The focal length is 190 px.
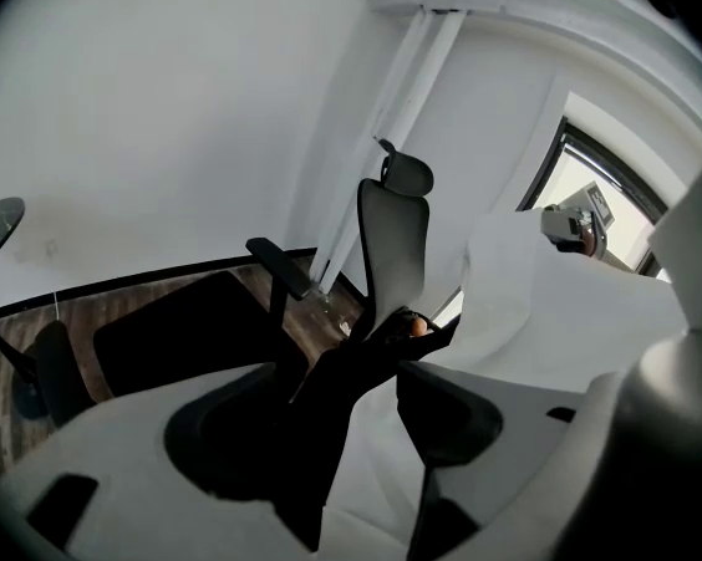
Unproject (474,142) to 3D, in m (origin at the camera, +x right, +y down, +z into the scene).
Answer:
(0.639, -0.686, 0.725)

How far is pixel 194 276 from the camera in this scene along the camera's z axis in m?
1.05

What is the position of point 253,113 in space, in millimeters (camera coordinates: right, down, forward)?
(-487, -854, 682)

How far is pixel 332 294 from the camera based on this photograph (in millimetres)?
1530

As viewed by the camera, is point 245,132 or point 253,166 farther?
point 253,166

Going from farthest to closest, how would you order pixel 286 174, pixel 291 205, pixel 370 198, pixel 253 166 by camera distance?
pixel 291 205, pixel 286 174, pixel 253 166, pixel 370 198

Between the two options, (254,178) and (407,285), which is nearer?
(407,285)

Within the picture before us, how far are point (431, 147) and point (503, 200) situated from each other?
479mm

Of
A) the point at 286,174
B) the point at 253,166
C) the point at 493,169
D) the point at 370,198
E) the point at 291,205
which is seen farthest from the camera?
the point at 291,205

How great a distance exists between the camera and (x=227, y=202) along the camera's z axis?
3.042 ft

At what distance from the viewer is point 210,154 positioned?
689 millimetres

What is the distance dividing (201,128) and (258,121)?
0.30 m

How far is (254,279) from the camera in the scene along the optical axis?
1281mm

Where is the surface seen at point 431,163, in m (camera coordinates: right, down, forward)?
(0.456, -0.644, 0.903)

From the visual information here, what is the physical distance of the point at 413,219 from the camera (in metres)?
0.76

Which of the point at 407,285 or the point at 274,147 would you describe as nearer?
the point at 407,285

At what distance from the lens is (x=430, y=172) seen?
69.1 cm

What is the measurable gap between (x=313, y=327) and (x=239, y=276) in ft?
2.15

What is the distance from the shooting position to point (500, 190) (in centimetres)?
72.2

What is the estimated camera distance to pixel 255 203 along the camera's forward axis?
1.07 metres

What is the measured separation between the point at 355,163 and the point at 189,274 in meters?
1.31

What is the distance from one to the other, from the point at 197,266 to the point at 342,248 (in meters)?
1.02

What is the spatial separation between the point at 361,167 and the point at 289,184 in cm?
50.2
